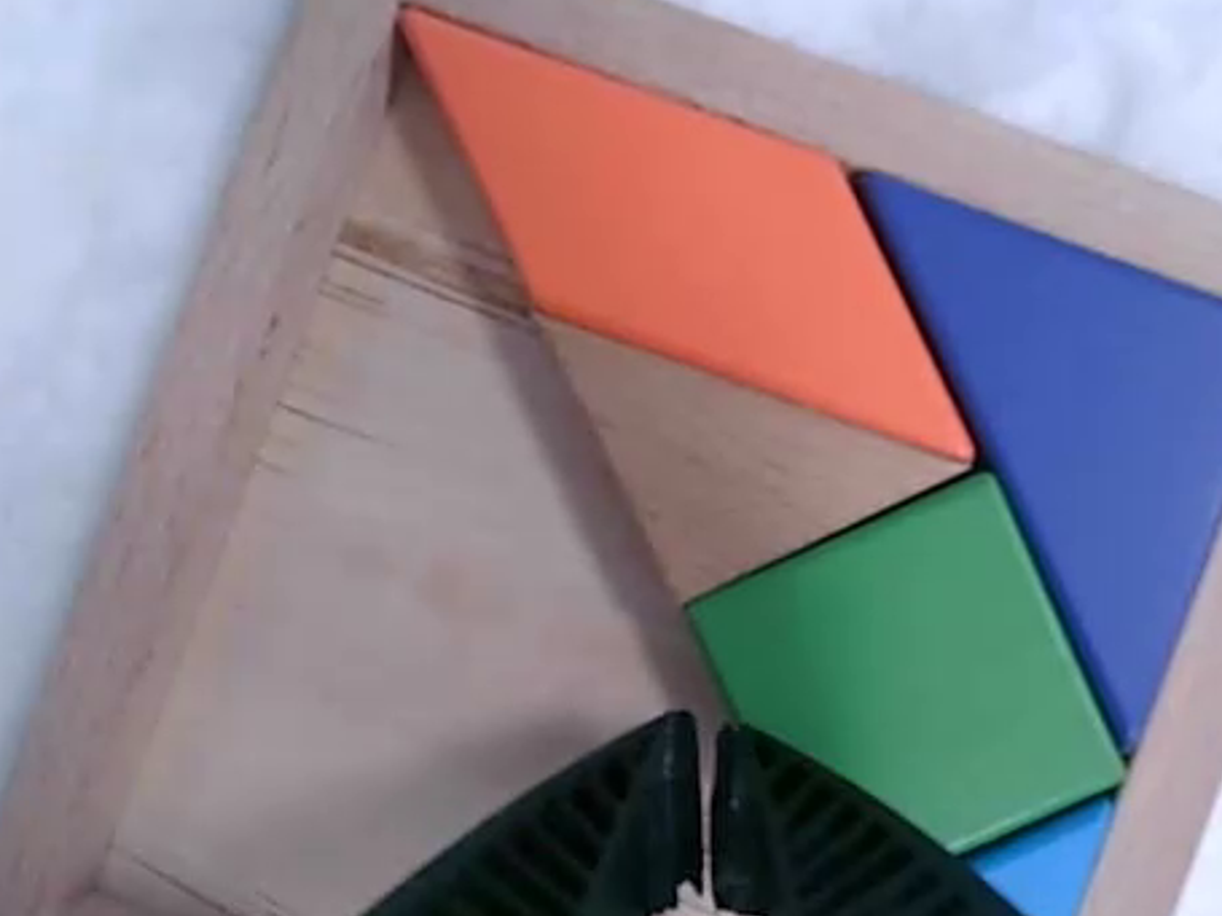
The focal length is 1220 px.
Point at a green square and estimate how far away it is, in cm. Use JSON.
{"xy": [903, 662], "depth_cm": 12.7}
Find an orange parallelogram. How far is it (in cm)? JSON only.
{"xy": [675, 218], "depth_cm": 12.7}
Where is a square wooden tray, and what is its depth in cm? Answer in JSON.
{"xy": [192, 474], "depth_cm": 13.2}
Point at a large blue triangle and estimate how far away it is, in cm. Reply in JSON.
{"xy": [1105, 393], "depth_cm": 12.7}
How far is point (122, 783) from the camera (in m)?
0.14
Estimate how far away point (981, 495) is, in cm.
12.7
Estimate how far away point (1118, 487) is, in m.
0.13
